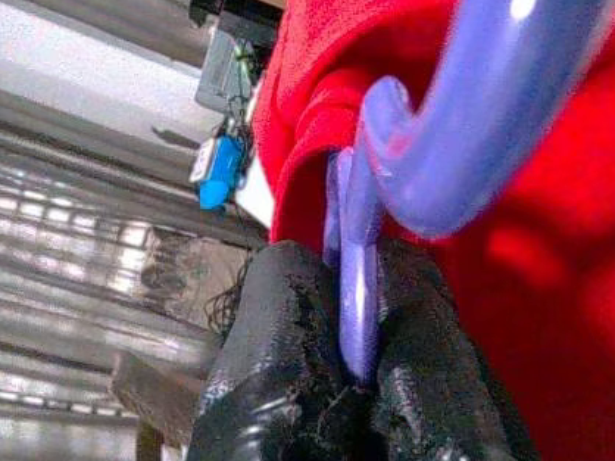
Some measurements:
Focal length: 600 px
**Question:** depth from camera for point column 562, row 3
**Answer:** I'd say 37 millimetres.

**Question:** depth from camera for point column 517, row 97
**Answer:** I'd say 39 millimetres.

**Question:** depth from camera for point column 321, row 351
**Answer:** I'd say 64 millimetres.

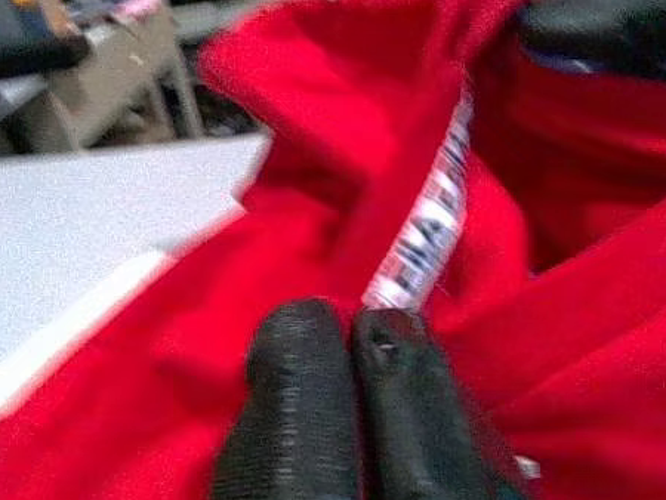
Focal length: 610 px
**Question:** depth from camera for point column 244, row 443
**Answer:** I'd say 62 millimetres.

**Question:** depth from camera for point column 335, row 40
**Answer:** I'd say 267 millimetres.

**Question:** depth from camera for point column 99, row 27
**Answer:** I'd say 1111 millimetres.

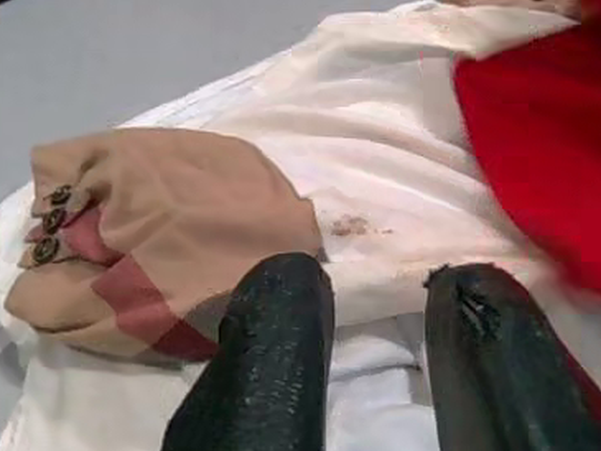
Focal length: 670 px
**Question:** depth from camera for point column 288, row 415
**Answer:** I'd say 63 millimetres.

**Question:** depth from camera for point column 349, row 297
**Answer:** I'd say 195 millimetres.

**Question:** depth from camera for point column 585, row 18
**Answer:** I'd say 254 millimetres.

